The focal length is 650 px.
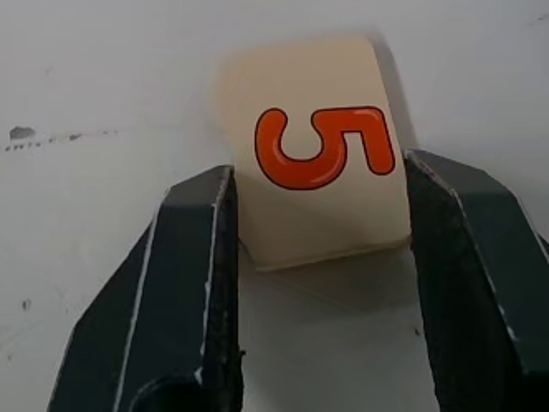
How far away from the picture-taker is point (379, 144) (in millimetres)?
102

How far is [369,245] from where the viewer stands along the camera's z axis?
0.10 meters

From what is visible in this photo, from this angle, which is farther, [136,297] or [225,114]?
[225,114]

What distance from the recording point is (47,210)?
0.343 feet

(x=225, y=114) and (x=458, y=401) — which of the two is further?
(x=225, y=114)

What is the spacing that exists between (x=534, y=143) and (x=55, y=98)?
81 mm

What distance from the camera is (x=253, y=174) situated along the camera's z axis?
0.10 metres

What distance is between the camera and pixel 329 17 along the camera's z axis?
0.11 meters

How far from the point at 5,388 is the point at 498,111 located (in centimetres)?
8.8

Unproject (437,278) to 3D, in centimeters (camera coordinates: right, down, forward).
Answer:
(2.1, 0.9, 8.5)

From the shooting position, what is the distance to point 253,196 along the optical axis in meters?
0.10

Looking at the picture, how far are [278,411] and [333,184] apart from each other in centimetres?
3.4

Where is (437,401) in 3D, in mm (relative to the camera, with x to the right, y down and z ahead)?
(22, 26, 91)

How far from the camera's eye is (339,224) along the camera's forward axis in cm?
9.9

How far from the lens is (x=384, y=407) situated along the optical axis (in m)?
0.09

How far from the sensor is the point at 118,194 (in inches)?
4.11

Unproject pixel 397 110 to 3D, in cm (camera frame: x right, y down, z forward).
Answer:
(2.0, -1.6, 10.5)

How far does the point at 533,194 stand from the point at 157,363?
6.6 cm

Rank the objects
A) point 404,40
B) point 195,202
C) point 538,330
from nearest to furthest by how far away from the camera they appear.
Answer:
1. point 538,330
2. point 195,202
3. point 404,40

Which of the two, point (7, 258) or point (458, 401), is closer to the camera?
point (458, 401)

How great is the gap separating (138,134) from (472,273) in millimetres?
60

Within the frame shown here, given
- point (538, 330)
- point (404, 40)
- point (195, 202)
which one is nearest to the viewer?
point (538, 330)

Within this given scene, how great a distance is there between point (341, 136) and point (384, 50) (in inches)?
0.72
